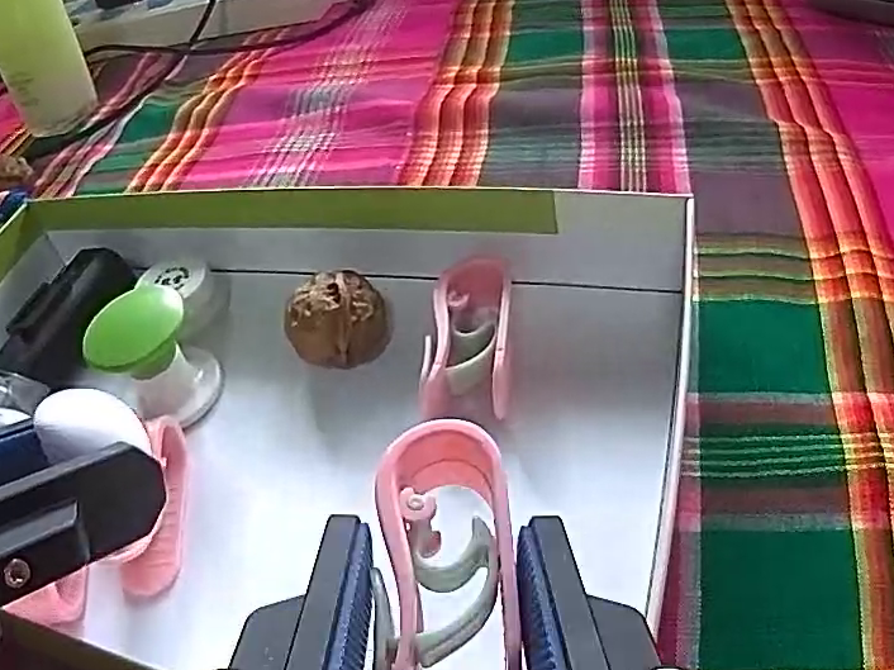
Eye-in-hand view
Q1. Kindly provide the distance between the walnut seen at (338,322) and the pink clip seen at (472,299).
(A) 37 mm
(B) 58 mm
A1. (A)

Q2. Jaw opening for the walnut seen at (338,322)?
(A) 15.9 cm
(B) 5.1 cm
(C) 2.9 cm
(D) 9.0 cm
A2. (C)

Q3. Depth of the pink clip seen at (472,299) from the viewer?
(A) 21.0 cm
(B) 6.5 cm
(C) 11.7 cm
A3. (A)

